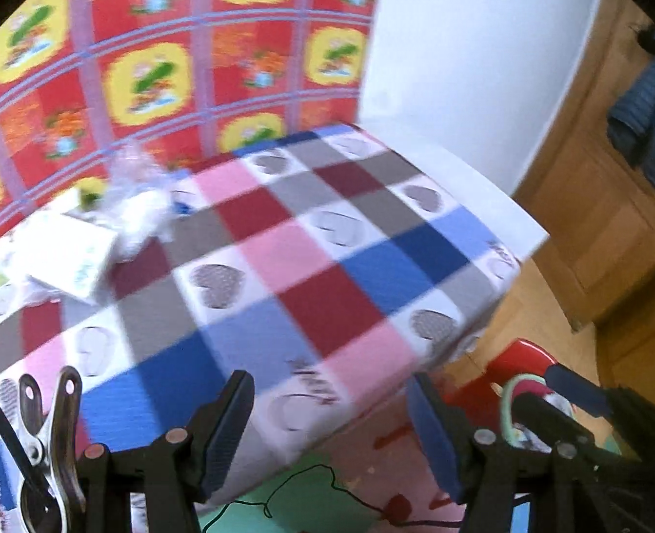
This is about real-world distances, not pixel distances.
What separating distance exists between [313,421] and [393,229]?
23.1cm

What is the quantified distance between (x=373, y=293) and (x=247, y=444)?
0.18m

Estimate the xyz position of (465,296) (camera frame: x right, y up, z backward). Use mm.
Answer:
(148, -29, -296)

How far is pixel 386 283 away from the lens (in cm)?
29.2

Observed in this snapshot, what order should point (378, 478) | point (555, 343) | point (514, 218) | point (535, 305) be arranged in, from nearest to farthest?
1. point (514, 218)
2. point (378, 478)
3. point (555, 343)
4. point (535, 305)

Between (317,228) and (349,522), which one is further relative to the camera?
(349,522)

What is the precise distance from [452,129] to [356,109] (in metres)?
0.39

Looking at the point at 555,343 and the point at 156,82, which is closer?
the point at 156,82

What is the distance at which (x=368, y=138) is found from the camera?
0.48m

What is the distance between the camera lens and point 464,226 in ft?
1.20

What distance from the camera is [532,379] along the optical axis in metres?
0.54

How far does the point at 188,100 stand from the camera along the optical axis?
32.9 cm

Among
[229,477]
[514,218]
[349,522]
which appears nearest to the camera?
[229,477]

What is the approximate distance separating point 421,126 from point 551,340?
48.56 inches

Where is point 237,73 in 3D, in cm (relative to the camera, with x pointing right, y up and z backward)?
(-12.4, 27.5, -34.4)

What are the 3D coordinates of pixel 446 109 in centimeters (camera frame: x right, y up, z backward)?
(30.8, 41.9, -66.4)

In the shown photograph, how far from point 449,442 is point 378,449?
0.93m

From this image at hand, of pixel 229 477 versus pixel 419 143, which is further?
pixel 419 143

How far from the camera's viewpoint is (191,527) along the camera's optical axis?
0.04 metres

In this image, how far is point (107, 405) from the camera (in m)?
0.18

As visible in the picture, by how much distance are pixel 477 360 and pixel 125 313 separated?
1200 mm

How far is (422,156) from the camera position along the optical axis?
47.4cm

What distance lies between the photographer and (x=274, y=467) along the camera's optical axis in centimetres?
18.5
